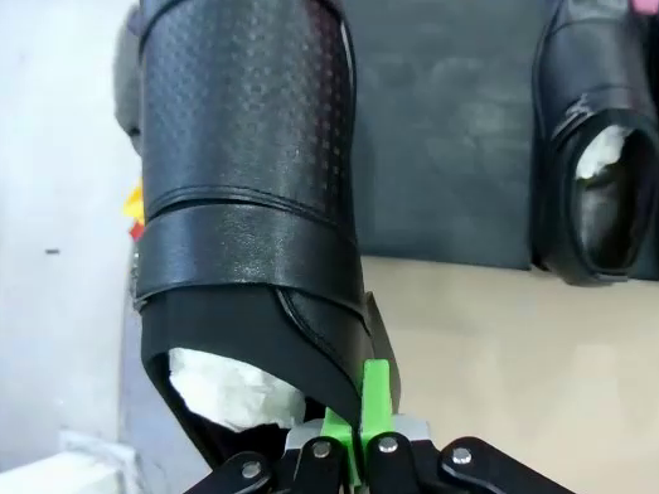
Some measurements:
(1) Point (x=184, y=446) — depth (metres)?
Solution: Roughly 1.397 metres from the viewpoint.
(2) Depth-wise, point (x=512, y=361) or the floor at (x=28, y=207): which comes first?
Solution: Going with point (x=512, y=361).
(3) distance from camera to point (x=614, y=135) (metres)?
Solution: Its depth is about 0.283 metres.
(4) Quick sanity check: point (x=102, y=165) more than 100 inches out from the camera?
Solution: No.
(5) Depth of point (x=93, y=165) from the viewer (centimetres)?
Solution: Roughly 163.3 centimetres from the viewpoint.
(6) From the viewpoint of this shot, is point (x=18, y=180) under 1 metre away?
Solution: No.
